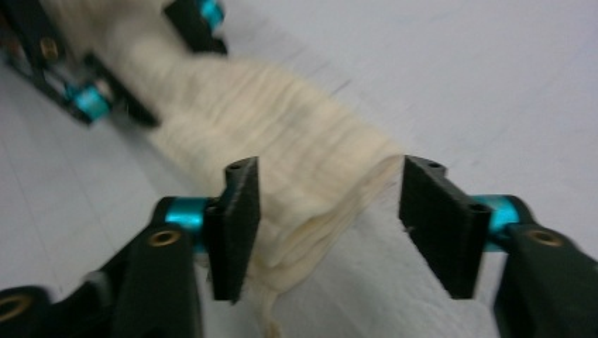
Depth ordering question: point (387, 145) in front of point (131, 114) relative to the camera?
Yep
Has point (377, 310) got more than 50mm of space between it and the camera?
Yep
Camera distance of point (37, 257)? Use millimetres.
131mm
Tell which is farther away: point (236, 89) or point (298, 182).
Point (236, 89)
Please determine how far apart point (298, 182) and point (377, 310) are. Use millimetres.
56mm
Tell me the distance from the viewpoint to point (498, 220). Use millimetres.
71mm
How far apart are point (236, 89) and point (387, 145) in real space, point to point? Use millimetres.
68mm
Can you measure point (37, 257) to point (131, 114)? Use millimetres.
73mm
